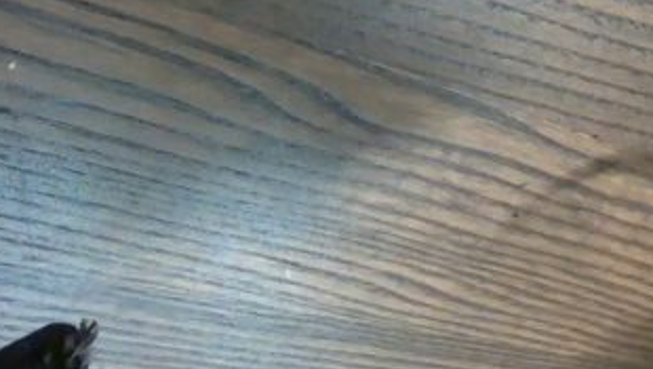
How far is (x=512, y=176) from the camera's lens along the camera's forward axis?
0.584 feet

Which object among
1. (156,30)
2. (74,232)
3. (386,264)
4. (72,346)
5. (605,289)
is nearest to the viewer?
(72,346)

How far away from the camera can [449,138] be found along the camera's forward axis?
169 millimetres

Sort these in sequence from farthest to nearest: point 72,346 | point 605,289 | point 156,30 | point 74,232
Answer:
point 605,289 > point 74,232 > point 156,30 > point 72,346

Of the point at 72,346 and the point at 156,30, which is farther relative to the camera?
the point at 156,30

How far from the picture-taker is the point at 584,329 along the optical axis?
21.6 centimetres

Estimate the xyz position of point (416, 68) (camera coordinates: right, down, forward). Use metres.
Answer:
(0.021, -0.027, 0.157)

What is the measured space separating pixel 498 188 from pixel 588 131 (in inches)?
1.13

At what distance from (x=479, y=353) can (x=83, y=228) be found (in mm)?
120

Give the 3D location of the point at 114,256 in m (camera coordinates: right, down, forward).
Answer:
(-0.049, 0.016, 0.172)

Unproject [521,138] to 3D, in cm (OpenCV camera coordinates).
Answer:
(5.0, -1.2, 17.2)

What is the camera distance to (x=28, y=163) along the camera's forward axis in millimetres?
156

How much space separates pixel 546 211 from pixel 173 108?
0.336ft

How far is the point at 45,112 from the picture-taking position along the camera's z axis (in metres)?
0.150

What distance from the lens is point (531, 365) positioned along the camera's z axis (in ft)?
0.722

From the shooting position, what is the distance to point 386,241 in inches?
7.21

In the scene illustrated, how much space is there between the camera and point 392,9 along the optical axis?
148mm

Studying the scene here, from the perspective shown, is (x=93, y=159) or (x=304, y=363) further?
(x=304, y=363)

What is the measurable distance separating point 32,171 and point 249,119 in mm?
47

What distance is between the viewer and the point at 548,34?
15.7 cm

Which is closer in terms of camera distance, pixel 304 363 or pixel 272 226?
pixel 272 226

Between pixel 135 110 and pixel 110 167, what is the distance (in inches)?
0.60

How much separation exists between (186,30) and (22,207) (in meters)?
0.055
